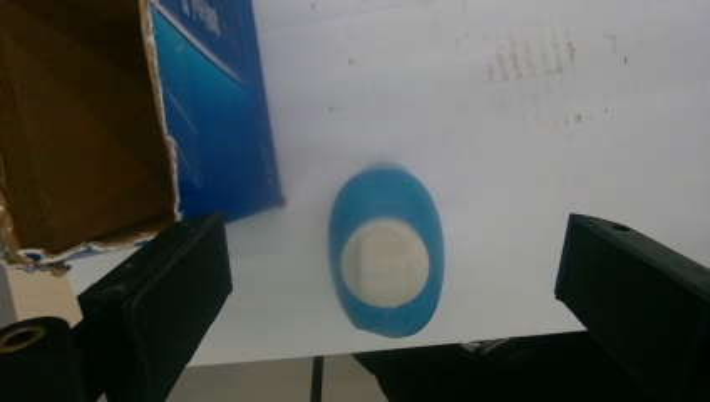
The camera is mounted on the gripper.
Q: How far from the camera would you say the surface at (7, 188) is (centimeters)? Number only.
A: 16.9
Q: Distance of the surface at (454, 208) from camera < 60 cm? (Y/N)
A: Y.
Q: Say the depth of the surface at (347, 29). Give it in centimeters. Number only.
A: 30.4
